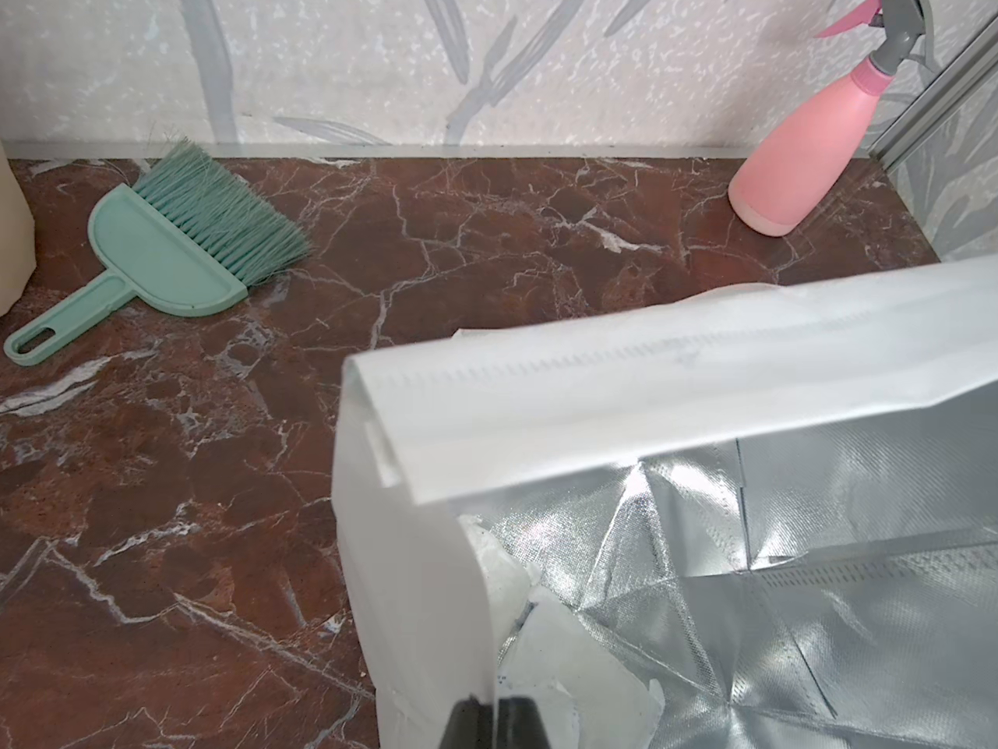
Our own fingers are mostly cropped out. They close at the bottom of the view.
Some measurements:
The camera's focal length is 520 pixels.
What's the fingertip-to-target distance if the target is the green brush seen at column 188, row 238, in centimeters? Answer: 40.7 cm
